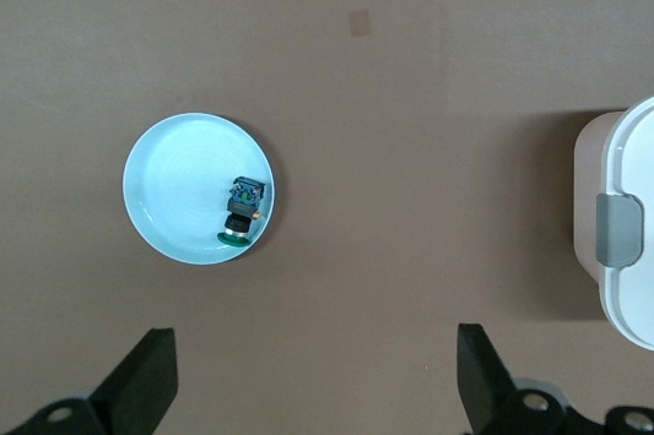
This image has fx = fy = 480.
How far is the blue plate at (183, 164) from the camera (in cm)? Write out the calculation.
Real size ≈ 18.2 cm
Edge pixels: (198, 114), (198, 264)
Apparent size = 264 - 114 = 150 px
Distance from the camera = focal length * real size / apparent size = 480 * 18.2 / 150 = 58.2 cm
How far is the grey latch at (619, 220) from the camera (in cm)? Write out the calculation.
Real size ≈ 6.3 cm
Edge pixels: (619, 195), (619, 266)
Apparent size = 266 - 195 = 71 px
Distance from the camera = focal length * real size / apparent size = 480 * 6.3 / 71 = 42.6 cm
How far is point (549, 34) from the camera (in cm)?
54.2
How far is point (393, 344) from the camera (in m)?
0.593
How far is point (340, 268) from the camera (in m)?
0.586
